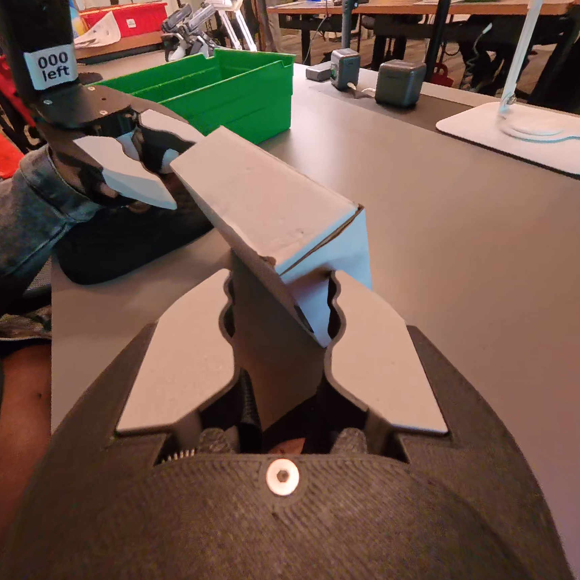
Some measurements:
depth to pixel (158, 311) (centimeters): 24
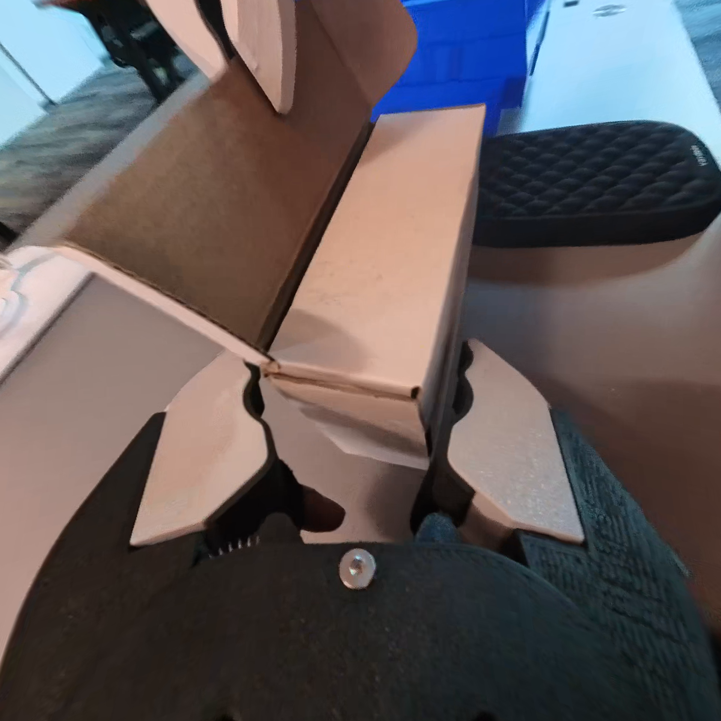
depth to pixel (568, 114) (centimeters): 30
